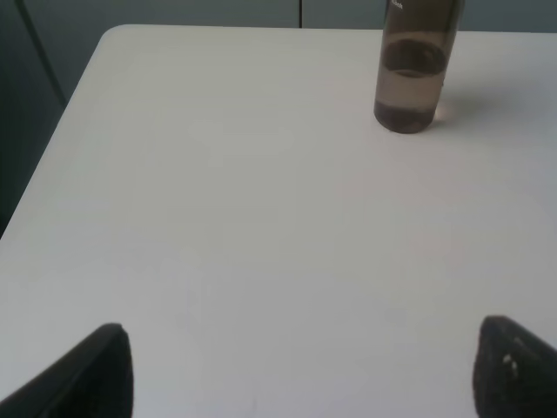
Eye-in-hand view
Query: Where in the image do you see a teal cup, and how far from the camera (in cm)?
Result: I don't see the teal cup anywhere in the frame.
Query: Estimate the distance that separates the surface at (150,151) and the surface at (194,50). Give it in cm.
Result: 17.2 centimetres.
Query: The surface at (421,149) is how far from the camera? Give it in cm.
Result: 45.9 centimetres.
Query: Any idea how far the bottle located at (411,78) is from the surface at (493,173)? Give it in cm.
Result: 10.3 centimetres.
